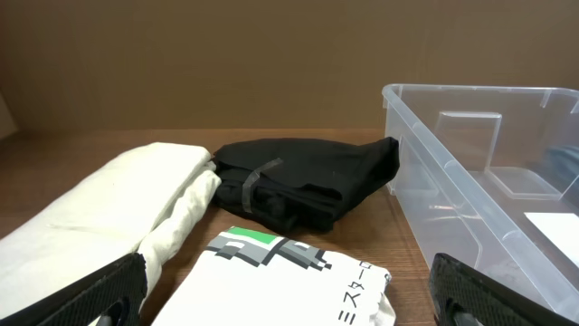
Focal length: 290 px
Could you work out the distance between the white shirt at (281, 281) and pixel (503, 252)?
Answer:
16.5 centimetres
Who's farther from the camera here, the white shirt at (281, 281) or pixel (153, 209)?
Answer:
pixel (153, 209)
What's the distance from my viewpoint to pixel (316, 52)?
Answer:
55.1 centimetres
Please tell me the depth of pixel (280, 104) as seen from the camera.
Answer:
59.9 centimetres
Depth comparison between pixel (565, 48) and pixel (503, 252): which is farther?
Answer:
pixel (565, 48)
